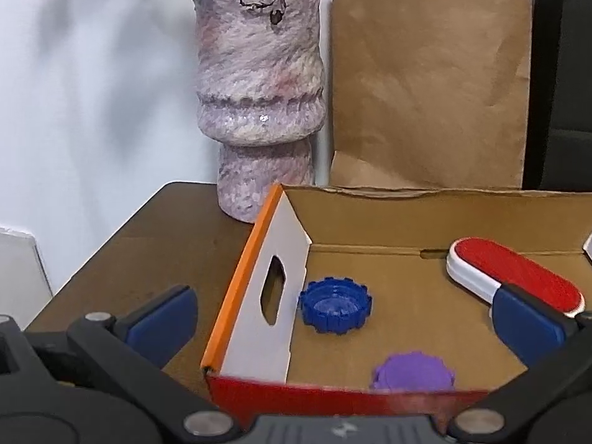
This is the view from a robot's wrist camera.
What gripper opening do I need for the blue ridged cap? I need it in cm.
5.3
As seen in the photo, which lies farther from the camera: the brown paper bag or the red cardboard box at (267, 361)?
brown paper bag
